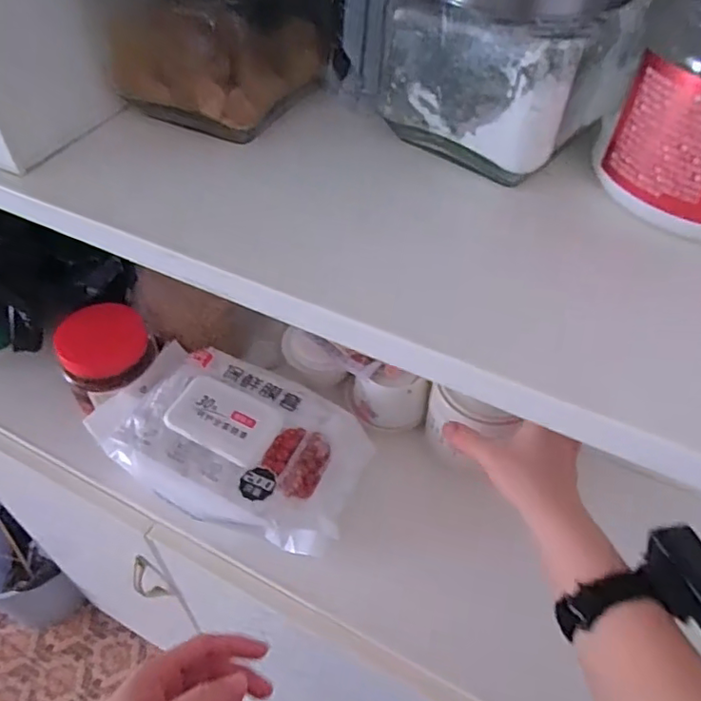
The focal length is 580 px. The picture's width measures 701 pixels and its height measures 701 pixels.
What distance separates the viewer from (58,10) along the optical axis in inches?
11.55

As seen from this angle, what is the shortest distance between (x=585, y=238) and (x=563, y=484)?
21.5 cm

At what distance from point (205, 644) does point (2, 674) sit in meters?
1.241

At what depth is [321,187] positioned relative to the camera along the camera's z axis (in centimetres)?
36.0

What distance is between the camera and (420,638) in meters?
0.701

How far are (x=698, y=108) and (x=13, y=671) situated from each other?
63.15 inches

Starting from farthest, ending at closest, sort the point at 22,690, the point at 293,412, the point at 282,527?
1. the point at 22,690
2. the point at 293,412
3. the point at 282,527

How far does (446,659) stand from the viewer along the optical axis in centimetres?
69.0

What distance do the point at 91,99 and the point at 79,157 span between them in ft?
0.108

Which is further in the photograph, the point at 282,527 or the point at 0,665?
the point at 0,665

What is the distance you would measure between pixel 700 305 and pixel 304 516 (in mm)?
379

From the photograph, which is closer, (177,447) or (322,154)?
(322,154)

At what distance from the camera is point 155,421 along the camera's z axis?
0.582 m

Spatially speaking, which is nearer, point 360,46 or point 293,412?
point 360,46

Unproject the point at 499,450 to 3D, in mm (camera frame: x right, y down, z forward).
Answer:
(122, 84, 488)

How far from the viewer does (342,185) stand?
35.8 centimetres

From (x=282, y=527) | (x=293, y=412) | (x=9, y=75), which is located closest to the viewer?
(x=9, y=75)

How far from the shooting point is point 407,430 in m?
0.659

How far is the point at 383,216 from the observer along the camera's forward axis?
352mm

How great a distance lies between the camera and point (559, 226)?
1.029ft

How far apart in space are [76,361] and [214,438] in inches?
7.56

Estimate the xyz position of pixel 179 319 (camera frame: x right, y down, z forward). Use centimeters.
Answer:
(-20.8, -3.7, 69.3)

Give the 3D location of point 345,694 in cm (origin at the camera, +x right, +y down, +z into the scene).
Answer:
(-1.1, 62.6, 103.3)
